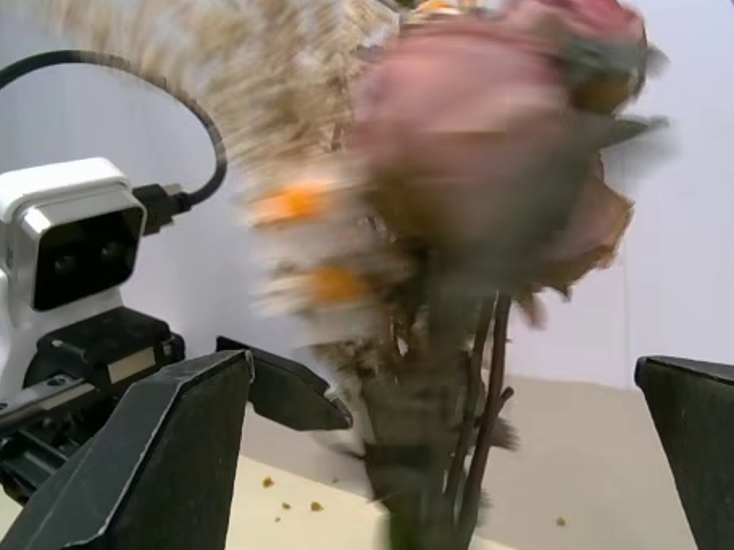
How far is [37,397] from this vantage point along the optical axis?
0.218 m

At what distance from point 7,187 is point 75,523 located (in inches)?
7.52

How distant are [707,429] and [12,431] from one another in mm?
207

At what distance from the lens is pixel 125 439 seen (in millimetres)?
70

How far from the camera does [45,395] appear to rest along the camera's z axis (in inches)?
8.55

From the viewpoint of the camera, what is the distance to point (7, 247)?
22.3 centimetres

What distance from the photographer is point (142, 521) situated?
6.3cm

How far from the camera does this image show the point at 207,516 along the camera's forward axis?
0.080 m

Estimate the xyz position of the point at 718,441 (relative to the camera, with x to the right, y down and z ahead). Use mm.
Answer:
(46, 22, 80)

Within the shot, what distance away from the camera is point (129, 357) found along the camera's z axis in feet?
0.757

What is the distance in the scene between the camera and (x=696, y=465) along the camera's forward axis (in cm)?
8.6

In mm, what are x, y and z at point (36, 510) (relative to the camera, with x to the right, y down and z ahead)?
(-32, 23, 62)

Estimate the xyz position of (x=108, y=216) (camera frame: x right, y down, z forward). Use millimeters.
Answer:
(-93, -21, 234)

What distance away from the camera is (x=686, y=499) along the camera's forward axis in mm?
88
